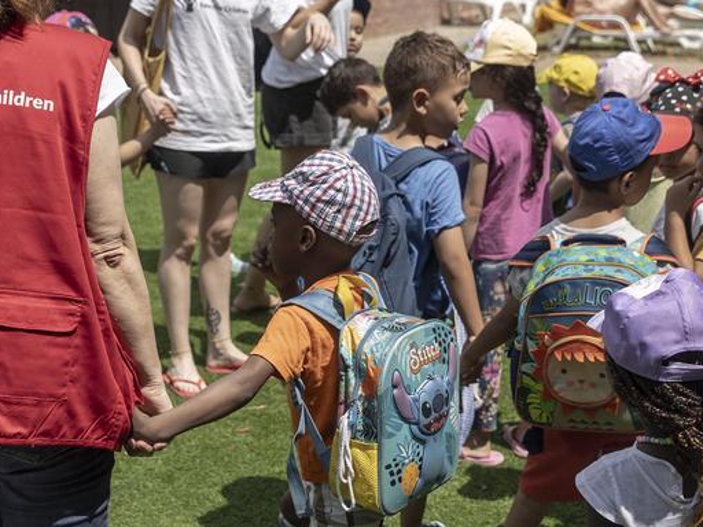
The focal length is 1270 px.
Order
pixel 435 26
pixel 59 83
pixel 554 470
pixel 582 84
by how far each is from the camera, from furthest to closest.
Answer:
pixel 435 26, pixel 582 84, pixel 554 470, pixel 59 83

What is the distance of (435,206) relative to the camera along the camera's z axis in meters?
3.81

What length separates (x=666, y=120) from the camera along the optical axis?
13.7 feet

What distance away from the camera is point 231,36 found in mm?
5255

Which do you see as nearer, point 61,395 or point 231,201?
point 61,395

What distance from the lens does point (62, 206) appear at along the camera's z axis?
7.62ft

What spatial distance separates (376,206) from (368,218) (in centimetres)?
5

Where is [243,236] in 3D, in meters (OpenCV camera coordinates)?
(-0.69, -0.17, 8.23)

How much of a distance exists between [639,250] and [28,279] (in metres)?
1.75

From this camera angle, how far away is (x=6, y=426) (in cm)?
233

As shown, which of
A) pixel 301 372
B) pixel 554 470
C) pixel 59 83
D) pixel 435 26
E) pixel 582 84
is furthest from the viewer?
pixel 435 26

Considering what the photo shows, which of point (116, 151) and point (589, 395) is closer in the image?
point (116, 151)

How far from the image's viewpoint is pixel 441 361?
2.96 meters

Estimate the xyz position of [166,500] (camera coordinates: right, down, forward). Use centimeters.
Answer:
(-67, 86, 457)

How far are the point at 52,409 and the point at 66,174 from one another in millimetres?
432

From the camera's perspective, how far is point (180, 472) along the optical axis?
482 cm

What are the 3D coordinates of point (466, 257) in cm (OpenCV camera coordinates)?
(34, -2, 380)

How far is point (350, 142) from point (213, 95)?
1254 millimetres

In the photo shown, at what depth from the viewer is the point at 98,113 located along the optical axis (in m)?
2.35

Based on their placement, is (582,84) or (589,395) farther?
(582,84)

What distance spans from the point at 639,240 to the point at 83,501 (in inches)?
68.6

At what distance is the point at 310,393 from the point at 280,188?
0.48 metres

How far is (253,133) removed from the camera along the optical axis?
548cm
